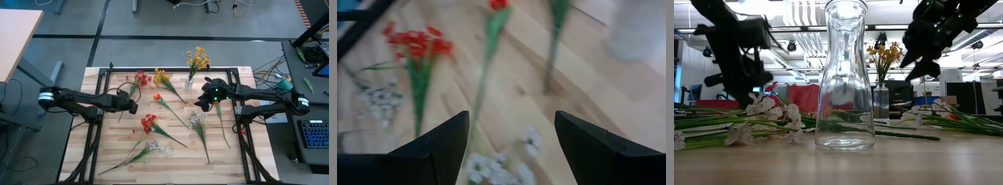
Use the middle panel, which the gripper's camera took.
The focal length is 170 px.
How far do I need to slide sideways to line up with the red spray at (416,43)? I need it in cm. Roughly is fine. left: 18
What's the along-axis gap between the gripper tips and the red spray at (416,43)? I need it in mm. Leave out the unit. 261
